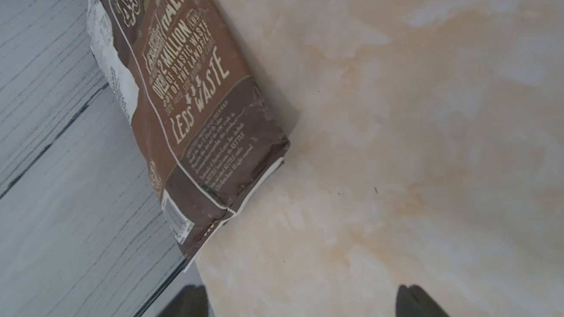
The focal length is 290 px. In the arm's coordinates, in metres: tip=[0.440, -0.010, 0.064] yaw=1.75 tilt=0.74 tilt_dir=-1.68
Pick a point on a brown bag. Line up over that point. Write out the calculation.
Brown bag: at (179, 67)
Where the gripper would land: (366, 219)
Offset right in the image ≈ -0.134 m
Offset up in the image ≈ 0.059 m
Image right, in the arm's axes = (cos(yaw), sin(yaw)) = (cos(1.75), sin(1.75)) = (-0.178, 0.984)
Image up, in the arm's axes = (-sin(yaw), cos(yaw)) = (-0.984, -0.178)
Move = offset right × image right + offset up × image up = -0.134 × (-0.178, 0.984) + 0.059 × (-0.984, -0.178) = (-0.034, -0.142) m
New position = tip + move = (0.440, -0.010) + (-0.034, -0.142) = (0.406, -0.152) m
Distance to move = √((-0.034)² + (-0.142)²) = 0.146 m
Lined up already (within 0.02 m)? 0.146 ≥ 0.02, so no
